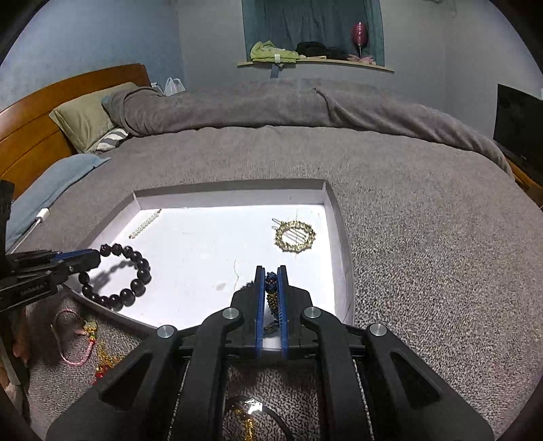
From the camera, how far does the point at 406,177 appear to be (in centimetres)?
30.1

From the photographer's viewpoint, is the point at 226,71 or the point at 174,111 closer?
the point at 174,111

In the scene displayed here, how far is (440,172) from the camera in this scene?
12.33 inches

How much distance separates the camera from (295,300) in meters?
0.091

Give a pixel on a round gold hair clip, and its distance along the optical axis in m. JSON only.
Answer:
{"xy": [294, 236], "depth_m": 0.213}

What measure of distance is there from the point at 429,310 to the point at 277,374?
0.128m

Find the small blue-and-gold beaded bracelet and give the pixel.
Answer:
(272, 288)

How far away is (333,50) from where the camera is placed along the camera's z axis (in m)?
1.636

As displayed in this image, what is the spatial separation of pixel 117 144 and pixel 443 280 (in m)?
1.169

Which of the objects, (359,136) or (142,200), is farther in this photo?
(359,136)

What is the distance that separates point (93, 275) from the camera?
0.615ft

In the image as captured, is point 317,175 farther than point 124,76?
No

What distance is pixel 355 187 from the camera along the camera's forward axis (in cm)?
28.1

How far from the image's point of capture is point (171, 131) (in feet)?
2.419

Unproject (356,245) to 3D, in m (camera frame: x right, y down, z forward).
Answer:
(0.086, 0.023, 0.195)

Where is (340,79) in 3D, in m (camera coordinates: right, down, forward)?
(0.717, -1.441, 1.658)

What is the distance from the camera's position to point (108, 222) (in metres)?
0.235

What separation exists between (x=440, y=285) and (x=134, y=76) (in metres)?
1.966

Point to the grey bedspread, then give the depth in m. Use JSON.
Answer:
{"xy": [424, 237], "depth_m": 0.186}

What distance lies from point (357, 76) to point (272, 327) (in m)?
2.303

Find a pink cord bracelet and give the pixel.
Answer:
(73, 343)
